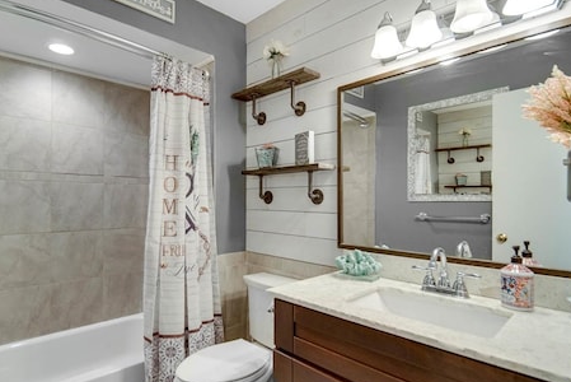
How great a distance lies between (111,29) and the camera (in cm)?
171

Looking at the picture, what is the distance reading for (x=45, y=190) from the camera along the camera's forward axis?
201cm

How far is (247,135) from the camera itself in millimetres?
2261

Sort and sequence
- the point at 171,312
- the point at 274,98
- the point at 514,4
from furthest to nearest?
the point at 274,98 → the point at 171,312 → the point at 514,4

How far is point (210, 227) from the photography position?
195cm

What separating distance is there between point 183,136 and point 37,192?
115cm

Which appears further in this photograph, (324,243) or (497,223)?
(324,243)

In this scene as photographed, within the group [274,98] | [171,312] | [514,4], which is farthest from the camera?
[274,98]

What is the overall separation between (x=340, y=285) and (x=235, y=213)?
1.00 metres

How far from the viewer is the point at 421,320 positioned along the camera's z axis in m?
1.34

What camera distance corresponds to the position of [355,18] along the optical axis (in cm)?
176

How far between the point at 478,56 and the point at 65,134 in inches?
95.5

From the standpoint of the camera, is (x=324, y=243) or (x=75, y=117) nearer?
(x=324, y=243)

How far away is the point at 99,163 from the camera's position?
89.5 inches

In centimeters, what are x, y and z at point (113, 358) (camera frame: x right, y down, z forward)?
(-129, 125, 220)

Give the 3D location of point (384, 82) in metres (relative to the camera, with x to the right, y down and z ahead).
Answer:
(0.46, -0.52, 1.64)

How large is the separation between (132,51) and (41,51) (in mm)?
733

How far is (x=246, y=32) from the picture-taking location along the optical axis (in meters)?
2.31

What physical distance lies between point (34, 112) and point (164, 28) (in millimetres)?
1070

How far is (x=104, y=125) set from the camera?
2302 mm

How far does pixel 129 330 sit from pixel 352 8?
261 cm

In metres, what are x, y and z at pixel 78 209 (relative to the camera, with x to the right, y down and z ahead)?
(-1.53, 0.14, 2.16)

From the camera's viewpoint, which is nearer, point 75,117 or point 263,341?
point 263,341
